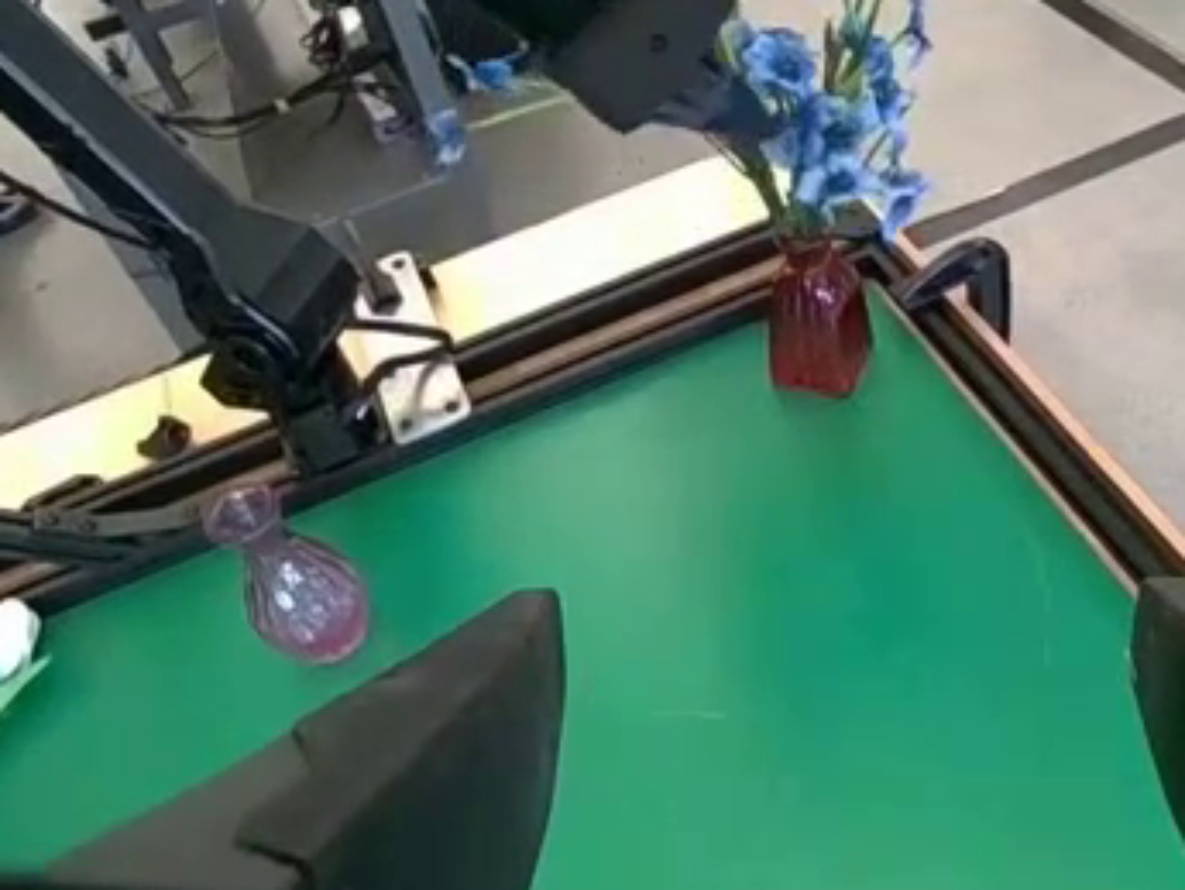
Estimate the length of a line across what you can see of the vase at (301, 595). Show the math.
Physical size ≈ 10.6 cm
Edges: (210, 504), (353, 647)
Apparent size = √((353 − 210)² + (647 − 504)²) = 202 px
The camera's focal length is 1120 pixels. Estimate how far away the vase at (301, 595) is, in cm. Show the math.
Distance = focal length × physical size ÷ apparent size = 1120 × 10.6 ÷ 202 = 58.8 cm
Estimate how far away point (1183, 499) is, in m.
1.582
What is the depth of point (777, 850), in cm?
50.6
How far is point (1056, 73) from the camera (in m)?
2.322
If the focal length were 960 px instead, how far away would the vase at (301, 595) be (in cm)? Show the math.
Distance = focal length × physical size ÷ apparent size = 960 × 10.6 ÷ 202 = 50.4 cm
